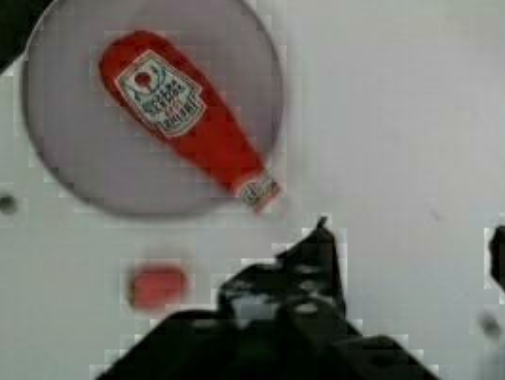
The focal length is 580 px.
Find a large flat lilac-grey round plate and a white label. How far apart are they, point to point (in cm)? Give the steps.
Large flat lilac-grey round plate: pixel (67, 143), depth ≈ 55.1 cm
White label: pixel (181, 118), depth ≈ 52.0 cm
Gap in the image plane ≈ 11.5 cm
Depth gap = 55.1 − 52.0 = 3.1 cm
Total distance = √(gap in the image plane² + depth gap²) = √(11.5² + 3.1²) = 11.9 cm
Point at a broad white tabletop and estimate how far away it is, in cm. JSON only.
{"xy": [424, 105], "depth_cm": 58.2}
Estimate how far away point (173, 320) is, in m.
0.106
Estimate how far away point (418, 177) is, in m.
0.582
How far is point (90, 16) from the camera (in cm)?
53.6
